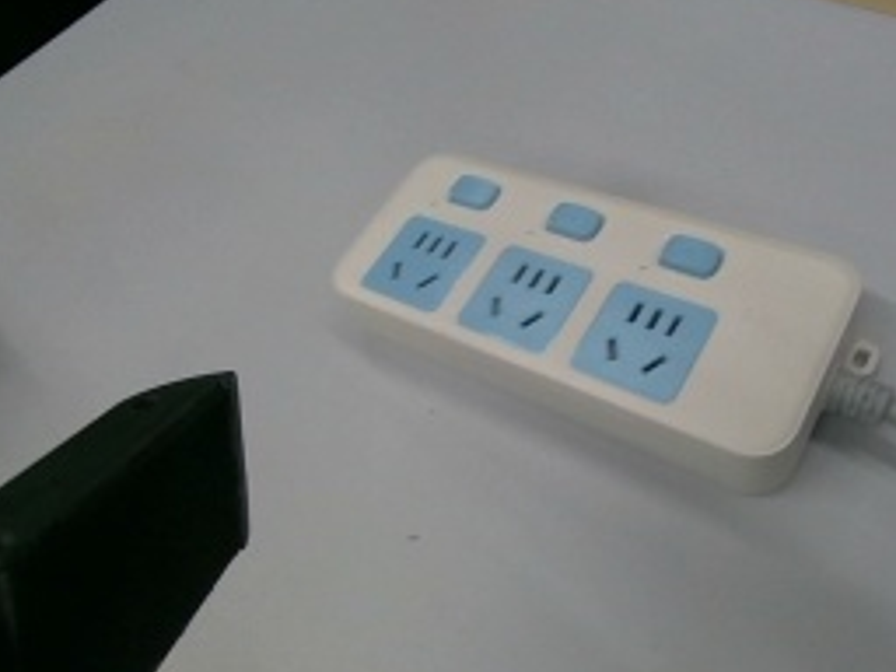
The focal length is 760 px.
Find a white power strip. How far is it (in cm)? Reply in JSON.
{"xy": [659, 320], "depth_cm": 22.5}
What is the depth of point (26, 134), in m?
0.430
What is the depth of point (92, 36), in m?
0.472
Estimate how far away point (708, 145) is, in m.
0.297
